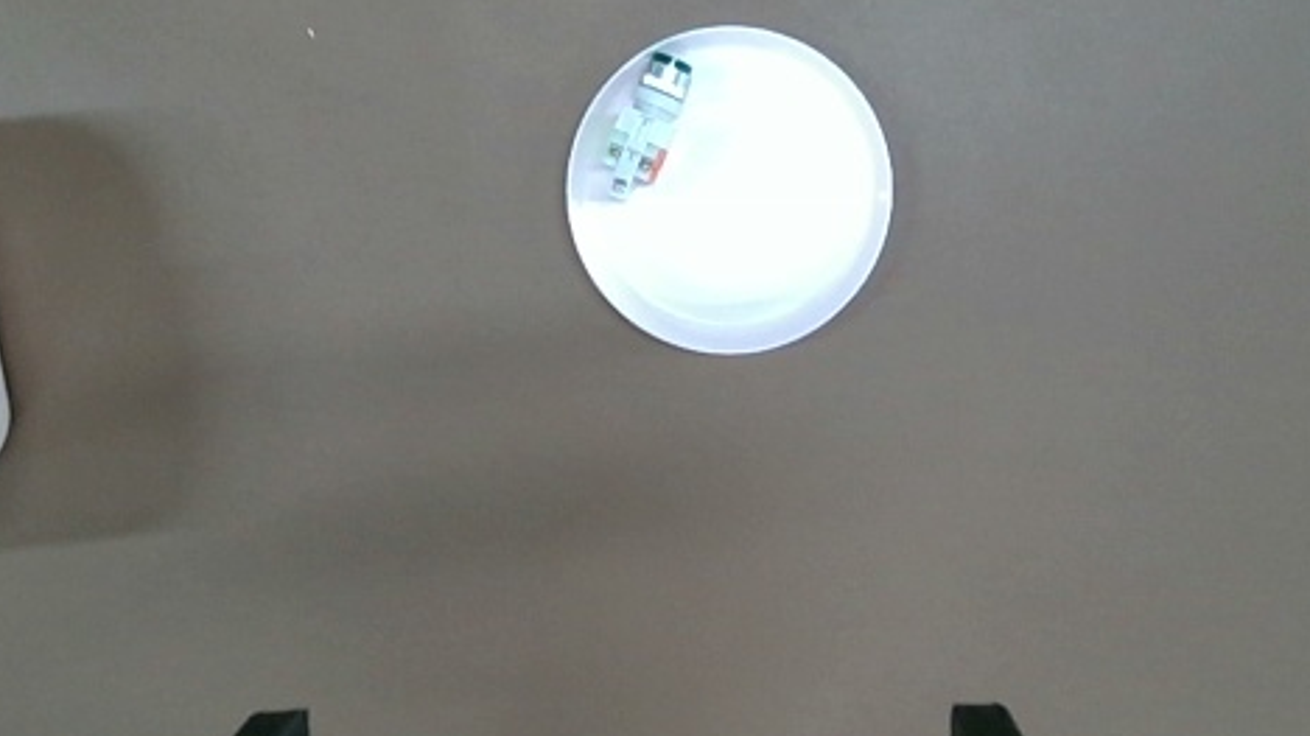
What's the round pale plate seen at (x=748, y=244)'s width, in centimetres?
About 18.5 centimetres.

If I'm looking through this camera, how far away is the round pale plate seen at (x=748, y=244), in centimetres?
I'd say 63.0 centimetres.

